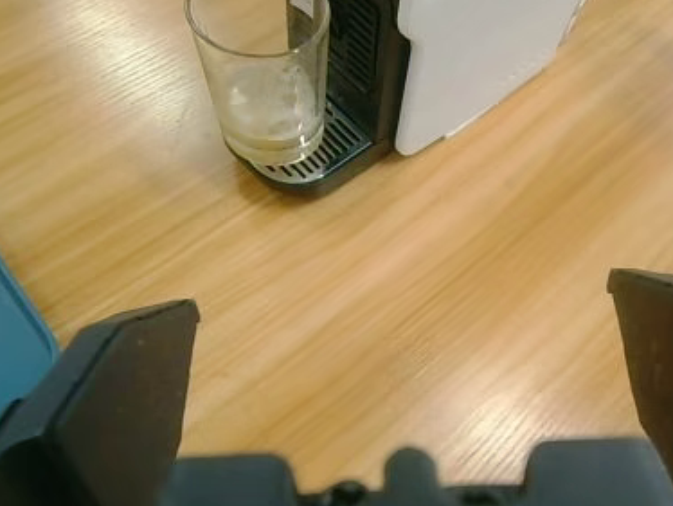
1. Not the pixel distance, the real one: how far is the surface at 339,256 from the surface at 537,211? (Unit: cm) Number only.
15.0
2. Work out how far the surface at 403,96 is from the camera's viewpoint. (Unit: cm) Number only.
34.6
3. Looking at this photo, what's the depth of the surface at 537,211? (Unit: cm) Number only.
38.5
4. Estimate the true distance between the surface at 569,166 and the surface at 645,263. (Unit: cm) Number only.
9.4
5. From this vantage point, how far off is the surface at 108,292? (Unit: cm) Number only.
33.5
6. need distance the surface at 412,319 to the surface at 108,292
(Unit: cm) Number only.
18.4
